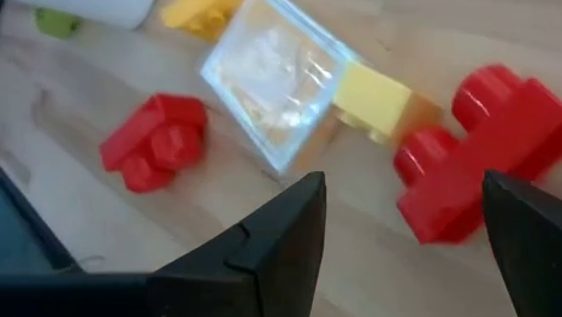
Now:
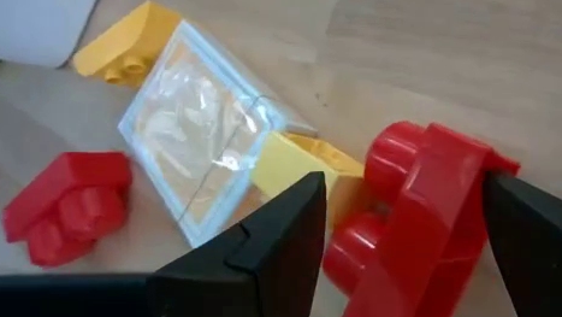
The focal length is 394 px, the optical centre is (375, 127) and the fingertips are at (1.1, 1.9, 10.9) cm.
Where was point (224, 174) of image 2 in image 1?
[301, 108]
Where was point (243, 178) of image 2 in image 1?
[319, 110]
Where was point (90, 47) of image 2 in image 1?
[179, 1]
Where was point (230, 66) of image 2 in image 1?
[306, 17]
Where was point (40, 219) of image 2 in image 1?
[130, 154]
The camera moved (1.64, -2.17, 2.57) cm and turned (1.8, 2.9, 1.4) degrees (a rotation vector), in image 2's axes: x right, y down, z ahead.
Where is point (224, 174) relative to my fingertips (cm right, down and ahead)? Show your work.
Match in image 1: (301, 108)
Lens distortion: small
With the camera's turn undone = (301, 108) rotated by (-1.8, -2.9, -1.4) degrees = (280, 122)
Parallax in x = 280 − 224 = 56 px
Pixels from centre = 280 − 375 = -95 px
Depth = (focal length × move right − pixels from centre × move ahead) / parallax = (394 × 1.64 − (-95) × 2.57) / 56 = (646.16 − (-244.15)) / 56 = 890.31 / 56 = 15.9 cm
Right of the camera = (x − centre x) × depth / focal length = (224 − 375) × 15.9 / 394 = -6.1 cm
Down from the camera = (y − centre y) × depth / focal length = (174 − 127) × 15.9 / 394 = 1.9 cm
From the fingertips = (right, down, depth) − fingertips = (-6.1, 1.9, 15.9) − (1.1, 1.9, 10.9) = (-7.2, 0.0, 5.0) cm
Between the fingers? no
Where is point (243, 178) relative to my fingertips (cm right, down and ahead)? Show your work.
Match in image 1: (319, 110)
Lens distortion: small
With the camera's turn undone = (319, 110) rotated by (-1.8, -2.9, -1.4) degrees = (298, 124)
Parallax in x = 298 − 243 = 55 px
Pixels from centre = 298 − 375 = -77 px
Depth = (focal length × move right − pixels from centre × move ahead) / parallax = (394 × 1.64 − (-77) × 2.57) / 55 = (646.16 − (-197.89)) / 55 = 844.05 / 55 = 15.3 cm
Right of the camera = (x − centre x) × depth / focal length = (243 − 375) × 15.3 / 394 = -5.1 cm
Down from the camera = (y − centre y) × depth / focal length = (178 − 127) × 15.3 / 394 = 2.0 cm
From the fingertips = (right, down, depth) − fingertips = (-5.1, 2.0, 15.3) − (1.1, 1.9, 10.9) = (-6.2, 0.1, 4.4) cm
Between the fingers? no
